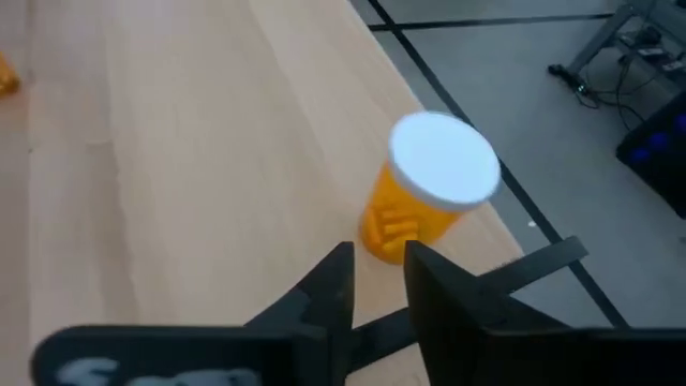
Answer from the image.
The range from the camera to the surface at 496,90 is 6.5 ft.
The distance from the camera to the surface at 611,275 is 4.6 ft.
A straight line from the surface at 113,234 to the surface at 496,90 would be 6.8 ft long.
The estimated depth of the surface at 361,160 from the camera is 0.7 ft.
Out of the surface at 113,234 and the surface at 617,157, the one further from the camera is the surface at 617,157.
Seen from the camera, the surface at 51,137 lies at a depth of 1.1 ft.
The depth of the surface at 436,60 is 6.6 ft.
